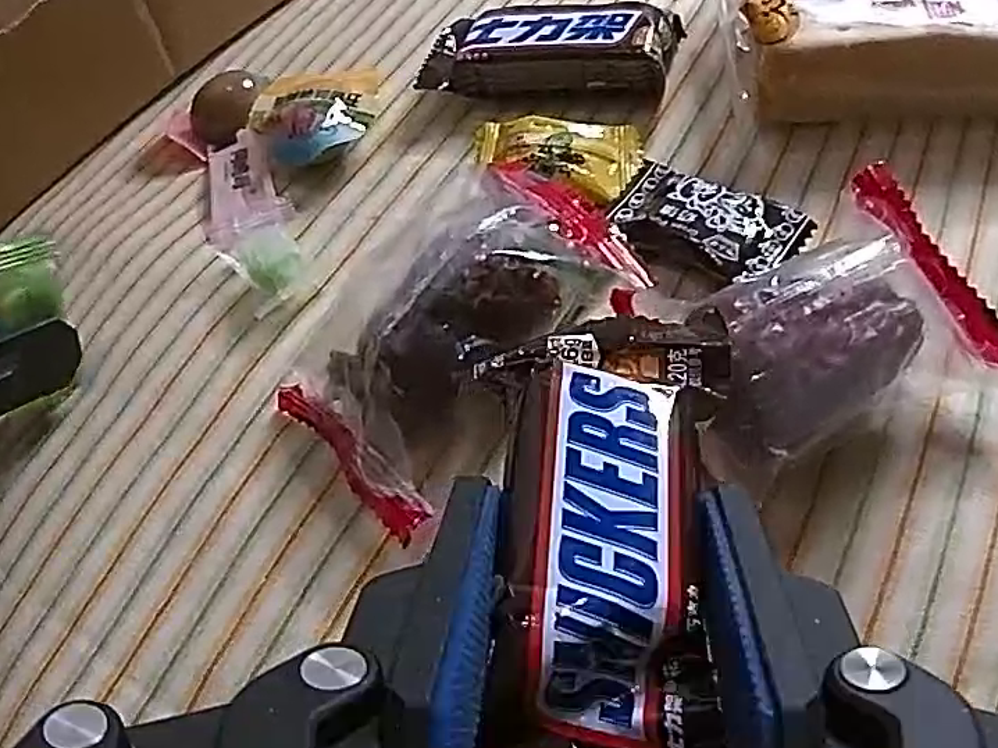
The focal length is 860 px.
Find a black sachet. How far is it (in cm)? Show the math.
Location: (708, 212)
Edge pixels: (694, 276), (725, 186)
Span in pixels = sqrt((725 - 694)^2 + (276 - 186)^2) = 95 px
Physical span: about 2.4 cm
Depth = focal length * physical span / span in pixels = 860 * 2.4 / 95 = 21.7 cm
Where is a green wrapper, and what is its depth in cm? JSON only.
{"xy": [14, 273], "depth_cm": 18.8}
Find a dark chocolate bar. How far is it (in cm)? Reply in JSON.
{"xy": [551, 43], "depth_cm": 24.0}
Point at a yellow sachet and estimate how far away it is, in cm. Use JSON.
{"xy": [566, 150], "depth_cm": 22.5}
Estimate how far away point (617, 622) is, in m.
0.098
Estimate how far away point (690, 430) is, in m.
0.121
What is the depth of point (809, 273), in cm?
16.5
